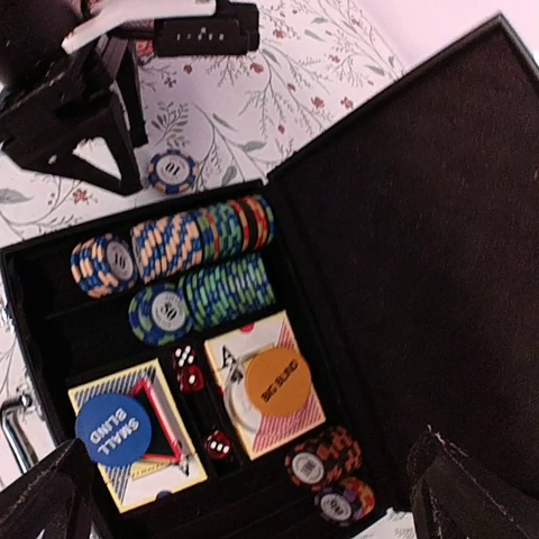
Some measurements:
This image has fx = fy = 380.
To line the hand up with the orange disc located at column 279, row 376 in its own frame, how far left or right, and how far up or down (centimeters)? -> right 2.1 centimeters, then down 8.7 centimeters
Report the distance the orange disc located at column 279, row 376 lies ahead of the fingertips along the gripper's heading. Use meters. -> 0.133 meters
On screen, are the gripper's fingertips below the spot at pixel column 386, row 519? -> no
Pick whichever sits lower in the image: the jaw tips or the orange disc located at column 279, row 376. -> the jaw tips
